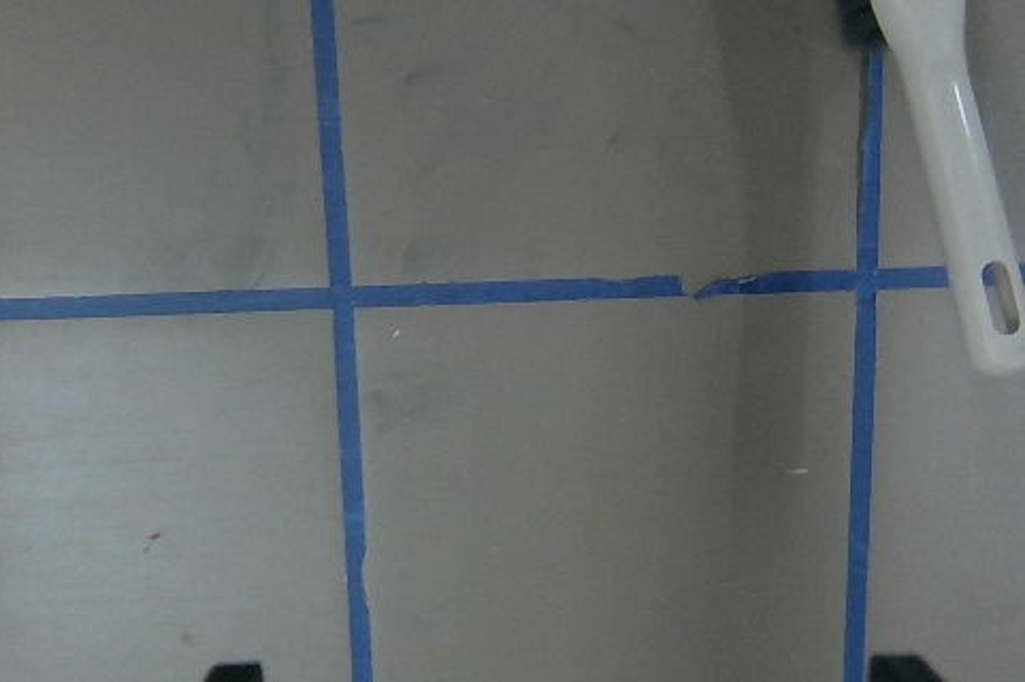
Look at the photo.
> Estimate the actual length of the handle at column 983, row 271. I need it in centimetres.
I'd put the handle at column 983, row 271 at 12.3cm.
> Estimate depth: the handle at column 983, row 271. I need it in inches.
About 14.8in from the camera.
